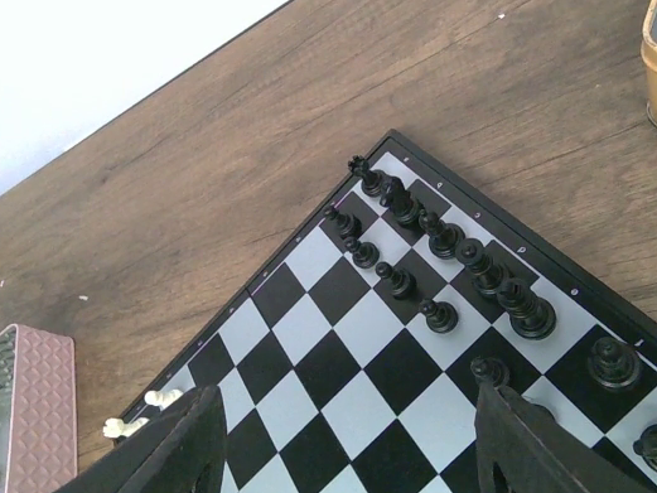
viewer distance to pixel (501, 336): 0.224 metres
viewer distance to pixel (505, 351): 0.220 metres
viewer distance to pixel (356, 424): 0.246 metres
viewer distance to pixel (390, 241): 0.280 metres
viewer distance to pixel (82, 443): 0.382 metres
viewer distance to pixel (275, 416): 0.275 metres
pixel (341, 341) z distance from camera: 0.271 metres
